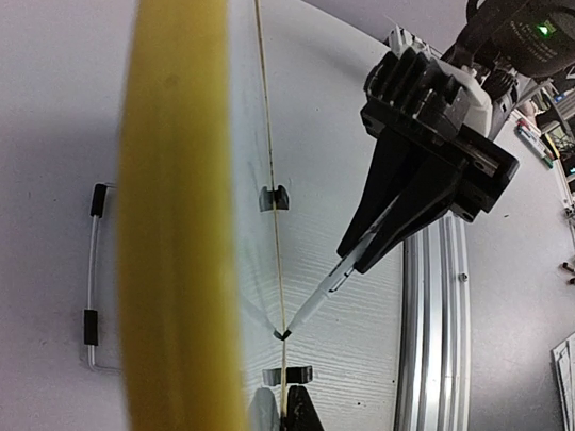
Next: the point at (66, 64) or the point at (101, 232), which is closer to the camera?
The point at (101, 232).
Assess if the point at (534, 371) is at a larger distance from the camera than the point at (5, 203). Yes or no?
Yes.
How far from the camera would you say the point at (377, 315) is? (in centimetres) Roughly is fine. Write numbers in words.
Thirty-five centimetres.
